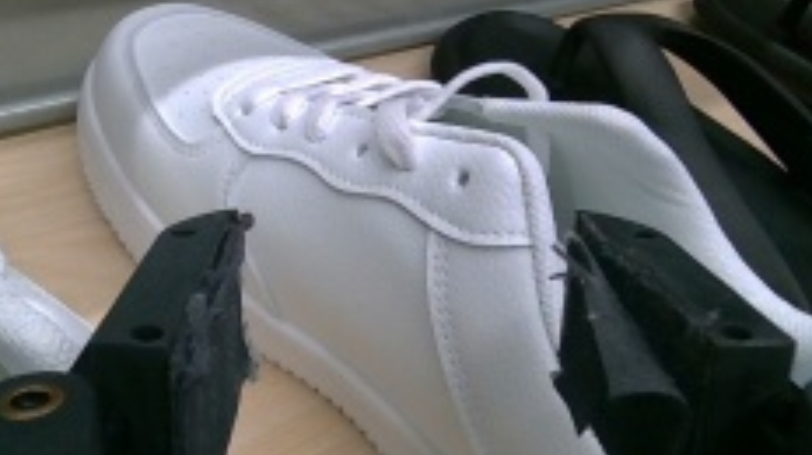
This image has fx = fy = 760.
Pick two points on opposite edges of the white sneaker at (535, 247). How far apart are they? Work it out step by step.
Real size ~ 10.8 cm
Edge pixels: (361, 422), (648, 135)
Size in pixels = sqrt((648 - 361)**2 + (422 - 135)**2) = 406 px
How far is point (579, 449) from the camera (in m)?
0.151
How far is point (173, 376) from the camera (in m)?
0.074
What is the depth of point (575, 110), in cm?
18.4
